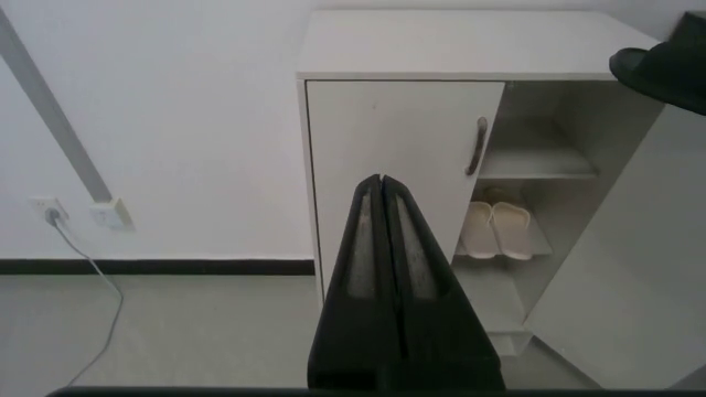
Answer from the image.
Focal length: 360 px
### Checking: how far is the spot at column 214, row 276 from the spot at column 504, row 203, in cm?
78.8 centimetres

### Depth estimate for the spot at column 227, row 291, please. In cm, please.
99.2 centimetres

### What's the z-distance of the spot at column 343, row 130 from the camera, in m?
0.423 metres

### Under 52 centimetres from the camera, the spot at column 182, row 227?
no

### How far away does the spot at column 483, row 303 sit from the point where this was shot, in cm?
82.7 centimetres

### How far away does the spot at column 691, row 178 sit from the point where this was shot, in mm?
445 millimetres

